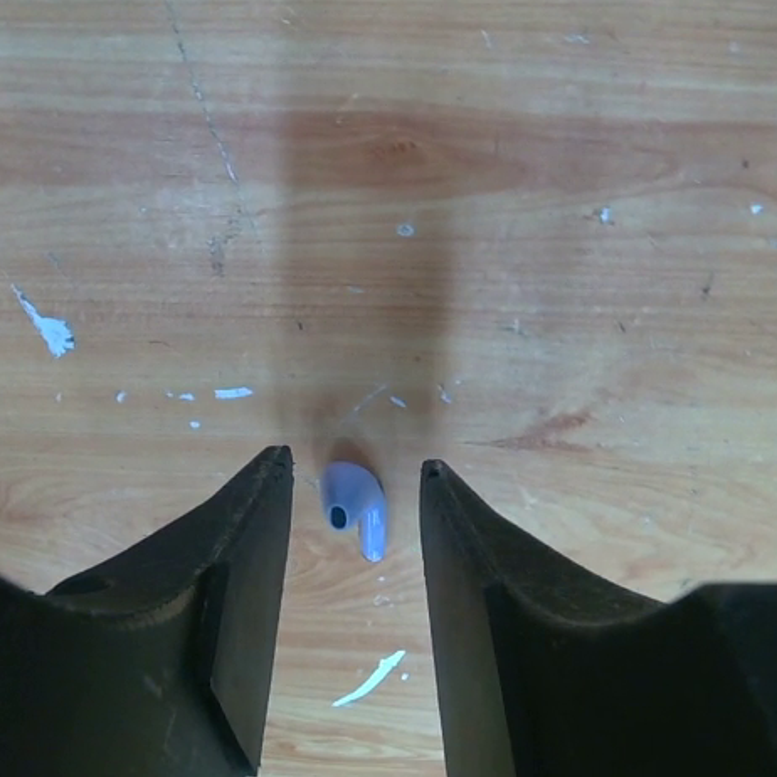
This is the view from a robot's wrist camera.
* **end effector tip to the lilac earbud at (352, 493) distance:** 6 millimetres
